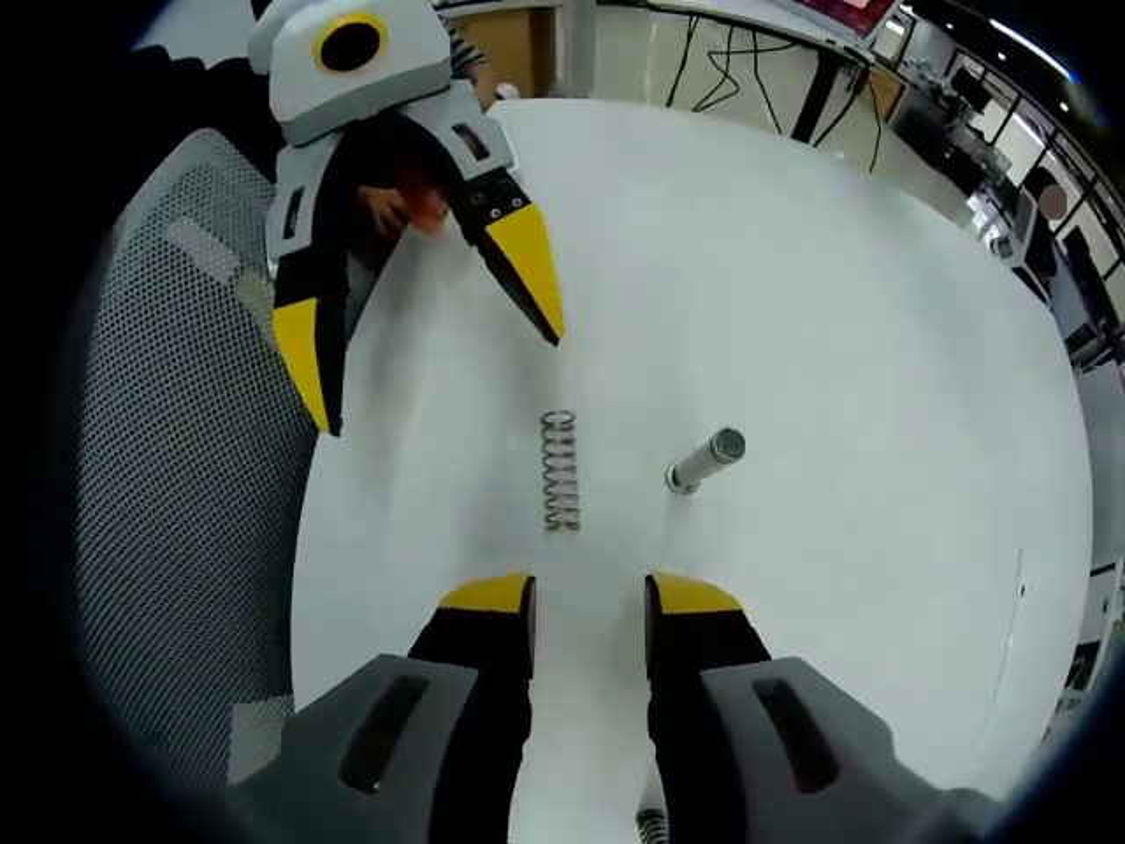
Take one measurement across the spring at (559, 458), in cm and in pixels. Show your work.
Physical size ≈ 5.6 cm
Edge pixels: (557, 410), (562, 529)
Size in the image = √((562 - 557)² + (529 - 410)²) = 119 px
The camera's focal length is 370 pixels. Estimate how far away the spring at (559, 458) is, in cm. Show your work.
Depth = focal length · physical size / size in the image = 370 · 5.6 / 119 = 17.4 cm
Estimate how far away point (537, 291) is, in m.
0.123
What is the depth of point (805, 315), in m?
0.200
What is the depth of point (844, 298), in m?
0.207
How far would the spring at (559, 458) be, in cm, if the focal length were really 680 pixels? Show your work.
Depth = focal length · physical size / size in the image = 680 · 5.6 / 119 = 32.0 cm
